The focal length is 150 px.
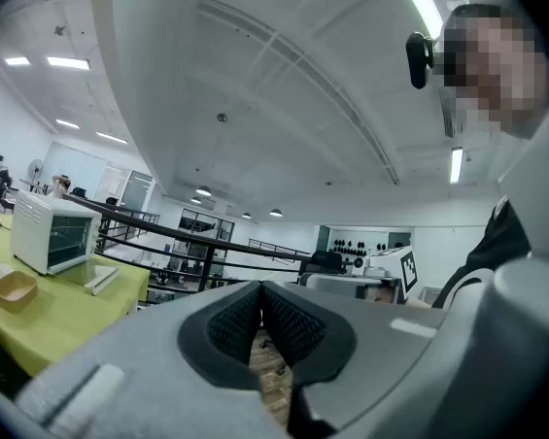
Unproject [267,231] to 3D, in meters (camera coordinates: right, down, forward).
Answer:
(-0.316, 0.576, 6.907)

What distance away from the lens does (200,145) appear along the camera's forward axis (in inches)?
133.99

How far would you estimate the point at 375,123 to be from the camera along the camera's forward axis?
7.051 feet

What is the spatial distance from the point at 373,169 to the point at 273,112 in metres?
3.055

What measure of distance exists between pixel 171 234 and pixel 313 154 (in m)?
3.551

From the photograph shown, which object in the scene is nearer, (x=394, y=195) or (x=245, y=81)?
(x=245, y=81)

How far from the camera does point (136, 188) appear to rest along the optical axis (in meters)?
3.909

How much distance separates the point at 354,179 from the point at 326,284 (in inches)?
191.68

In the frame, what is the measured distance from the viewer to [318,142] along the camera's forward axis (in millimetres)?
3095

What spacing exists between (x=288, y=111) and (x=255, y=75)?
3.001ft

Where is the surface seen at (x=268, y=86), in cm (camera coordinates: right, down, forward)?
(-5.1, -224.8, 194.7)

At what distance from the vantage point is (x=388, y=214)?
4.294 metres

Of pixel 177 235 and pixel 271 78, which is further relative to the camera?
pixel 271 78

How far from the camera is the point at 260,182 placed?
5171mm

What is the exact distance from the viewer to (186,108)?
7.426ft

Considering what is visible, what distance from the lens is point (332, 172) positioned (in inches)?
160.77

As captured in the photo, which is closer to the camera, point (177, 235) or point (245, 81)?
point (177, 235)

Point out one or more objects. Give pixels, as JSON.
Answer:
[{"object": "toaster oven", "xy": [52, 238]}]
